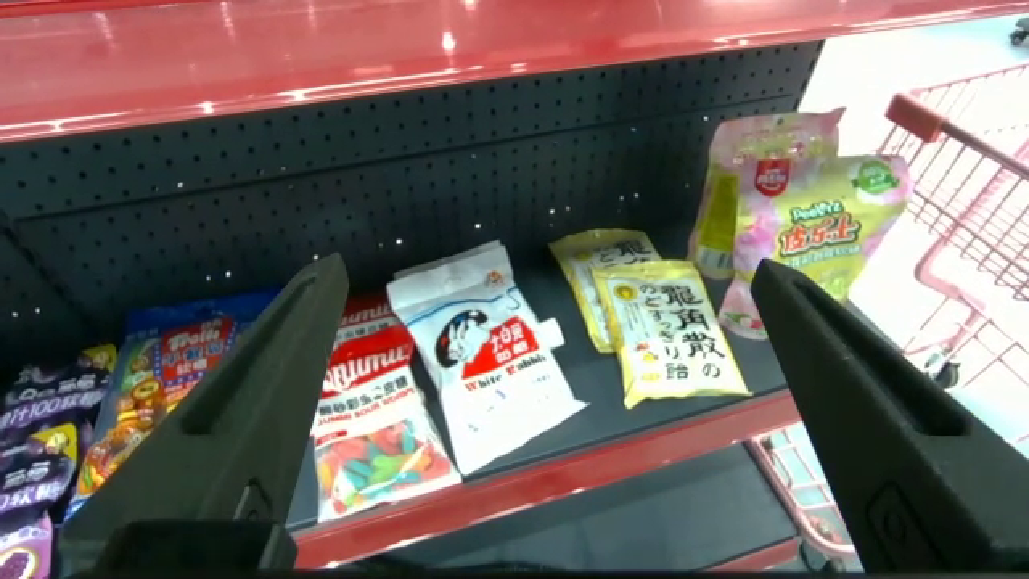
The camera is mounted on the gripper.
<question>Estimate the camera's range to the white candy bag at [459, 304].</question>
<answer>Roughly 22.5 in from the viewpoint.</answer>
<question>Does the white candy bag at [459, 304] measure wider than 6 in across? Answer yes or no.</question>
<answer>No.</answer>
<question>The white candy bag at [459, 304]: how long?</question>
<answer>I'd put the white candy bag at [459, 304] at 8.4 in.</answer>
